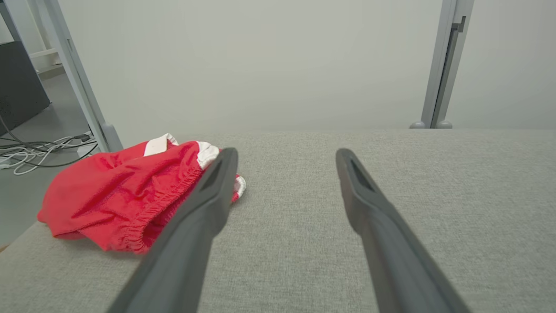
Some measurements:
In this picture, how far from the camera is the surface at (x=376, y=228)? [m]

about 0.07 metres

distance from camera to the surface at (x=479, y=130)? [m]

about 0.37 metres

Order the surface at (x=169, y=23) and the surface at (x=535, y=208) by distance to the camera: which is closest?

the surface at (x=535, y=208)

